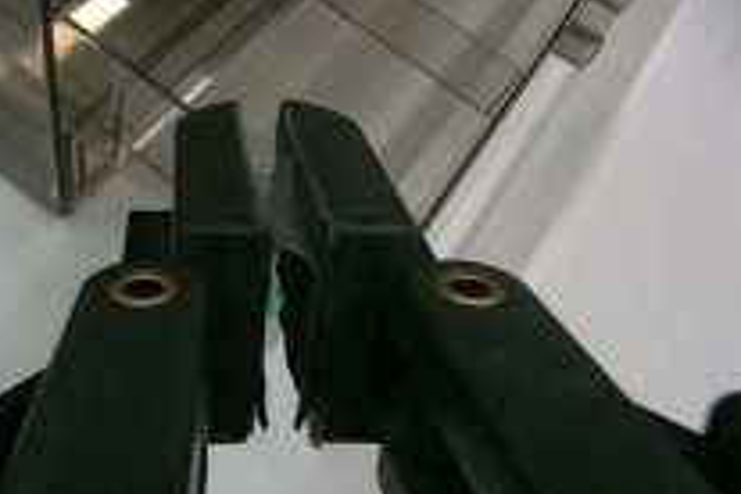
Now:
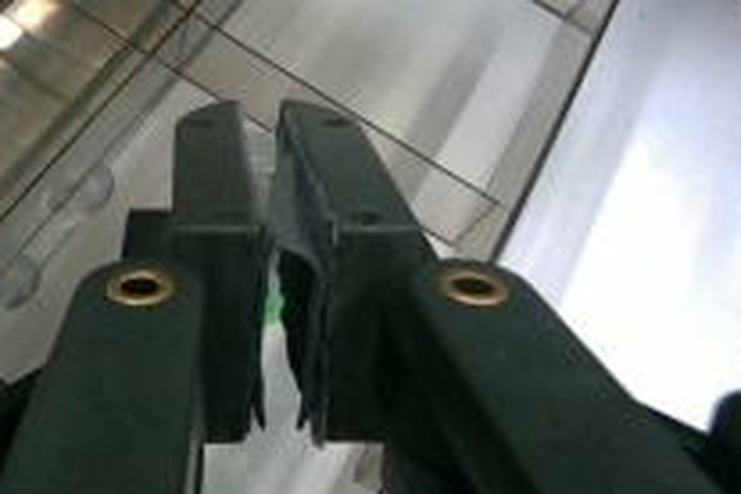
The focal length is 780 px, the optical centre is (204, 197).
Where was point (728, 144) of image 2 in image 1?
out of view
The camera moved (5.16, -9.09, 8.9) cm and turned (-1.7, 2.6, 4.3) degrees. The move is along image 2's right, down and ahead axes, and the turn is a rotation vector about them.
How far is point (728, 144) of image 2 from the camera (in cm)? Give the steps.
In image 1: out of view, so can't triangulate
Depth by eye: about 20.7 cm
